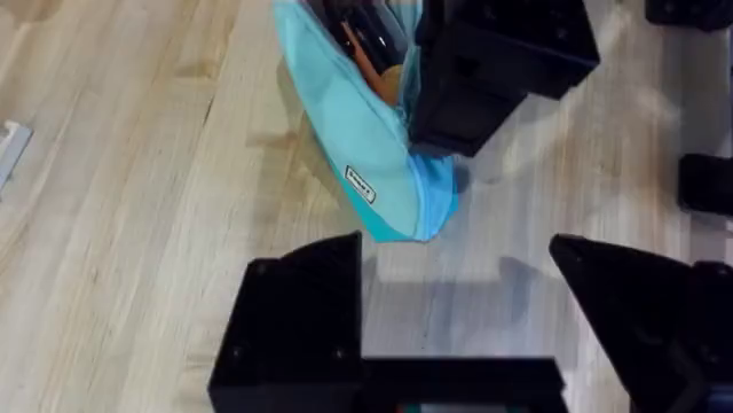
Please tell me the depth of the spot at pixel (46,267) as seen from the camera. Approx. 36.6 cm.
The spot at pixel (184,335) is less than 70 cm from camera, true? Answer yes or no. Yes.
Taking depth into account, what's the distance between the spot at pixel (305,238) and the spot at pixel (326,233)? Approx. 1.9 cm.
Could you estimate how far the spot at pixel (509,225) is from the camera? Approx. 33.7 cm.
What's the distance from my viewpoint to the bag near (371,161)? Approx. 30.3 cm.
